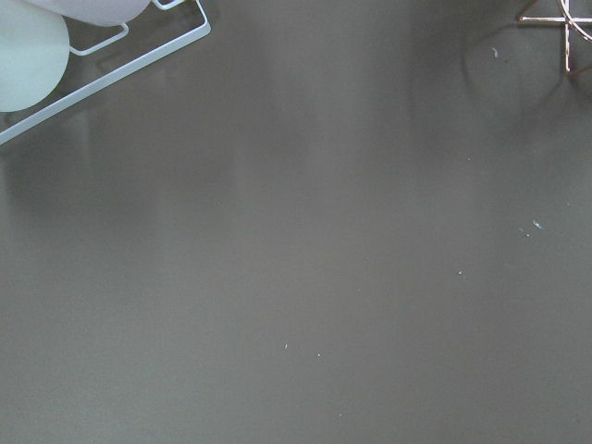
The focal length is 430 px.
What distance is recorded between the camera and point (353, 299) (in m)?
0.346

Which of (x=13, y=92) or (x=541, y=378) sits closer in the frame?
(x=13, y=92)

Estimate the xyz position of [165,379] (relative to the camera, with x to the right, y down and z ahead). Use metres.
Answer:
(-0.106, 0.125, 0.348)

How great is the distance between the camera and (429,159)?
1.128 feet

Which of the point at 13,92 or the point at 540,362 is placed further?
the point at 540,362

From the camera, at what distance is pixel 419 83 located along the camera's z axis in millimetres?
343

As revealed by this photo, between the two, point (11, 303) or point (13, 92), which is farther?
point (11, 303)

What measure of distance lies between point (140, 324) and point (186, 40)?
0.229 metres

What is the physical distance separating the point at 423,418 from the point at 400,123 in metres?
0.239

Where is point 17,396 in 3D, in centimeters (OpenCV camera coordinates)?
(-22.7, 14.0, 34.8)

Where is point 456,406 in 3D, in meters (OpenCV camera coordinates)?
(0.130, 0.148, 0.348)

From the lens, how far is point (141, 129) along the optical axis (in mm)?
343

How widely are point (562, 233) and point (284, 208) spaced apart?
0.737ft

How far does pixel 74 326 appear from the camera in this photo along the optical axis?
0.346 m

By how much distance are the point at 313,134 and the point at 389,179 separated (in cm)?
7.1

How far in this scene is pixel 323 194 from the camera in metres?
0.344

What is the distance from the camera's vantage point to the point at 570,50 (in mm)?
342

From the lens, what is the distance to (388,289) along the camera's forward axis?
34.6cm

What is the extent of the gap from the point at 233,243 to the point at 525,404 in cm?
27.1

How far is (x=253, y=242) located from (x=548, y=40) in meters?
0.286

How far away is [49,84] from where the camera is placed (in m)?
0.257
